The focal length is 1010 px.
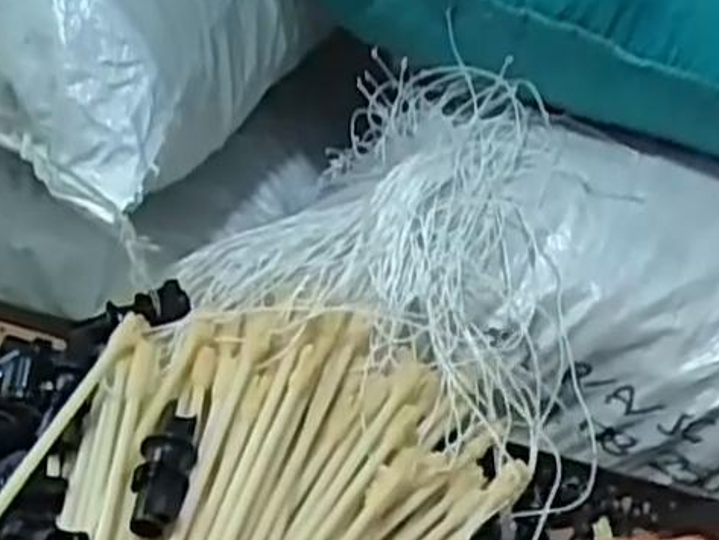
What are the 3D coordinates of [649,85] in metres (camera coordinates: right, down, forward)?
(0.172, -0.109, 0.601)

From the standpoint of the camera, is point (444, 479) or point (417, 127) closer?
point (444, 479)

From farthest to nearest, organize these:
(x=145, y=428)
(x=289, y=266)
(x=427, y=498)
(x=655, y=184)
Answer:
(x=655, y=184)
(x=289, y=266)
(x=427, y=498)
(x=145, y=428)

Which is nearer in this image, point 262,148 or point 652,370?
point 652,370

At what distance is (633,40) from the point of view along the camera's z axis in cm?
57.3

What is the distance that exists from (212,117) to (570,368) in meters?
0.254

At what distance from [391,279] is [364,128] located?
7.70 inches

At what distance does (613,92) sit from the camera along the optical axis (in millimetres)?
618

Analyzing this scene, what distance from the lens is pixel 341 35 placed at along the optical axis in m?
0.716

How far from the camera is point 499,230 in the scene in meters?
0.583

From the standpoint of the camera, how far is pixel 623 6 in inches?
22.30

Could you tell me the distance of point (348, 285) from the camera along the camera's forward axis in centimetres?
54.1

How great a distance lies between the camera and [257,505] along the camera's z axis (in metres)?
0.447

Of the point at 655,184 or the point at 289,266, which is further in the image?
the point at 655,184

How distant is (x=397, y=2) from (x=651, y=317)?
0.251 meters

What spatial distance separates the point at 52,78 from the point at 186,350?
0.497 feet

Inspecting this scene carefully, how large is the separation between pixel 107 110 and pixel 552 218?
0.263 m

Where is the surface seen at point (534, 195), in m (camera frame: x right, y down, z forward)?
(0.103, -0.044, 0.598)

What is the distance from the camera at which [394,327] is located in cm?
52.6

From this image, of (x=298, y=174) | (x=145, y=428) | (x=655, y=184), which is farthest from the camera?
(x=298, y=174)

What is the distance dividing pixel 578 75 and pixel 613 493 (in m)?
0.252

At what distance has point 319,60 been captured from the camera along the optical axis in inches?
29.56

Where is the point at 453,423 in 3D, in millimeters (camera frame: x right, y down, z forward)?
(50, 82, 537)
